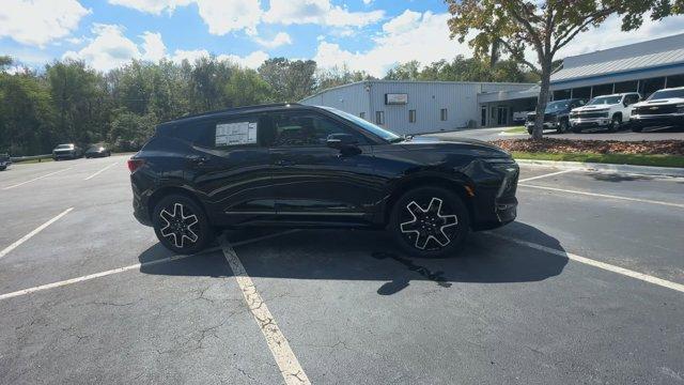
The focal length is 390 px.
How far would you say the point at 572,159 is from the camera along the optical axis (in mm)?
11062

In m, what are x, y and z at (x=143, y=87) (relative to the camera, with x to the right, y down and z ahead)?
(-32.68, -17.35, 63.59)

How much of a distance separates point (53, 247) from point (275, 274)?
4.00 meters

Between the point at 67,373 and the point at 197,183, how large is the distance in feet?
8.25

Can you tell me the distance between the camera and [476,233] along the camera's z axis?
5188 millimetres

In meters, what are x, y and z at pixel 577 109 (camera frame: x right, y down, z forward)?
(11.42, -4.01, 18.70)

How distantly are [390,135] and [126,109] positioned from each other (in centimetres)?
6594

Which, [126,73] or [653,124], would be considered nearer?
[653,124]

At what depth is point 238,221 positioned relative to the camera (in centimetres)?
487

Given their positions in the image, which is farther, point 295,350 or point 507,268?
point 507,268

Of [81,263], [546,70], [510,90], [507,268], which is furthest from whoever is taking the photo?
[510,90]

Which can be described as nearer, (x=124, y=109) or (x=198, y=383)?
(x=198, y=383)

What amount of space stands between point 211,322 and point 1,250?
191 inches

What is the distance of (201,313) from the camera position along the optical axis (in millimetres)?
3510

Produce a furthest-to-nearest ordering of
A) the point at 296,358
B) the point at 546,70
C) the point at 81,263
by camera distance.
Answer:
1. the point at 546,70
2. the point at 81,263
3. the point at 296,358

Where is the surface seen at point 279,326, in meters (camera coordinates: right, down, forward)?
(-0.52, 1.12, 3.21)

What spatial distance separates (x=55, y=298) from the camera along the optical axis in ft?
13.4

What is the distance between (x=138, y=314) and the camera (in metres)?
3.58

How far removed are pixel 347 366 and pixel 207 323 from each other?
138cm

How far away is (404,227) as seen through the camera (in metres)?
4.38

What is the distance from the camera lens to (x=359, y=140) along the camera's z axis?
4379mm

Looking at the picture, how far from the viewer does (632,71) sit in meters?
27.7

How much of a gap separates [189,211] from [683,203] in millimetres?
7506
